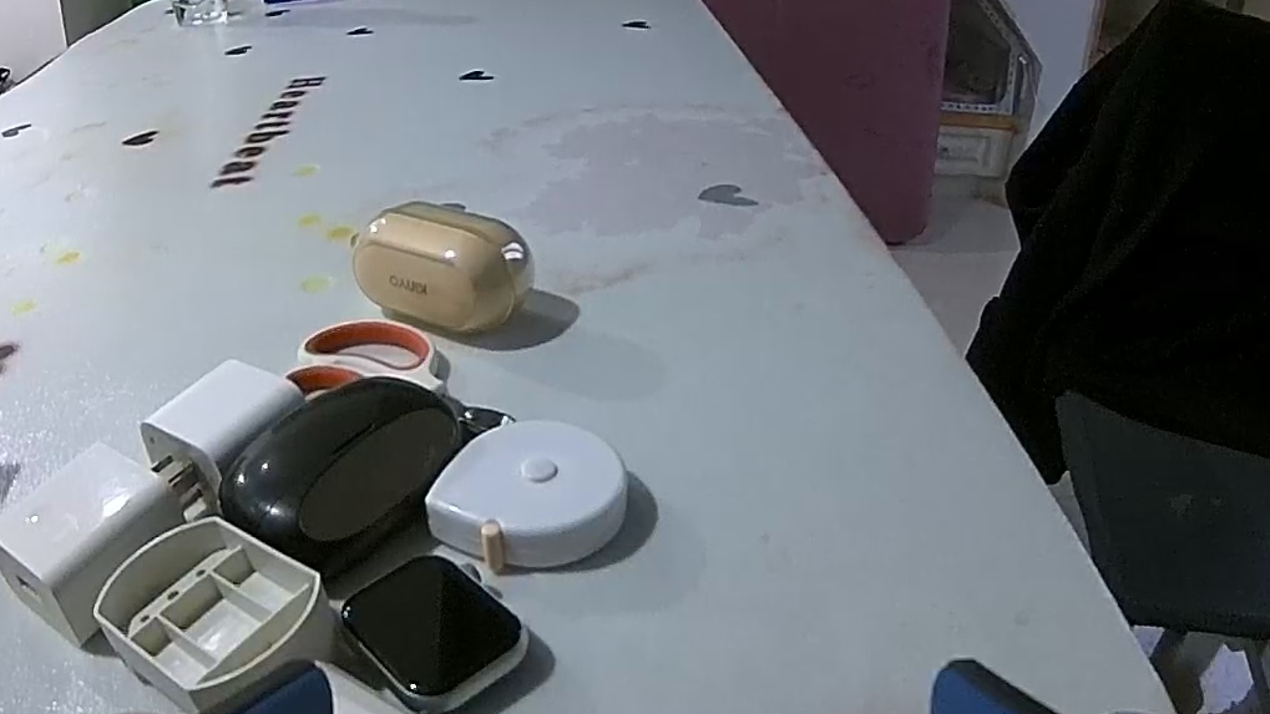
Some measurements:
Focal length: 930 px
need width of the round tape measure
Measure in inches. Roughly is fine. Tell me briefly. Looks like 2 inches.
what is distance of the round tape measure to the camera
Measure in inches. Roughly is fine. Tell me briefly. Close to 10 inches.
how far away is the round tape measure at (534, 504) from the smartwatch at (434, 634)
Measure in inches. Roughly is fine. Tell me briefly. About 2 inches apart.
